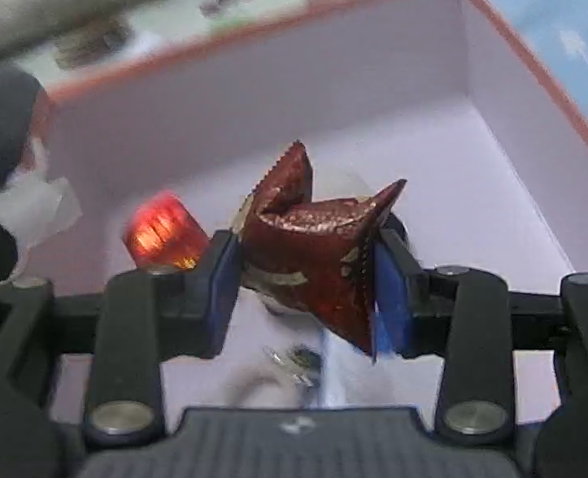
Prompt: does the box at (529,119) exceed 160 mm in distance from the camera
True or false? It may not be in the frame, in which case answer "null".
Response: True

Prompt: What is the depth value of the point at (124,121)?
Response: About 415 mm

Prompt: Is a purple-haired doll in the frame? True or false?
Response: False

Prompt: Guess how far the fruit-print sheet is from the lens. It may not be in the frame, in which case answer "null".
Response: null

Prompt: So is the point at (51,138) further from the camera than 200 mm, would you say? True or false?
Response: True

